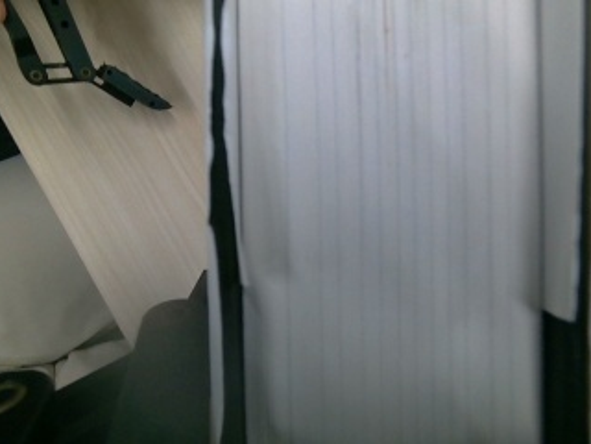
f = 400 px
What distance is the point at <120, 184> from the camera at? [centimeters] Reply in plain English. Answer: It's about 25.7 centimetres away.
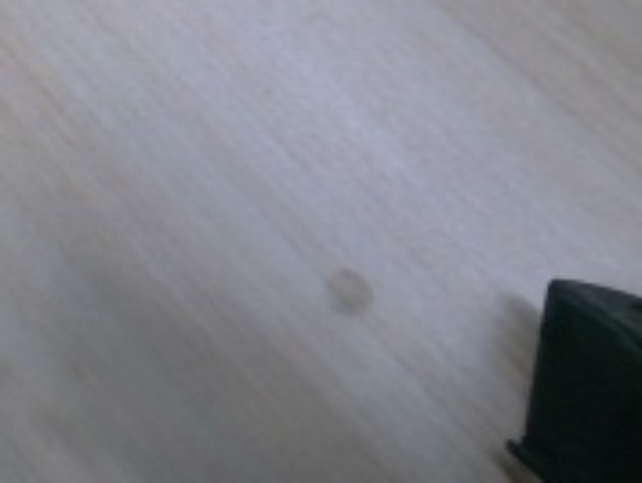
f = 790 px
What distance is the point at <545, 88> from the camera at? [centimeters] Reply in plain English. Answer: It's about 11.8 centimetres away.
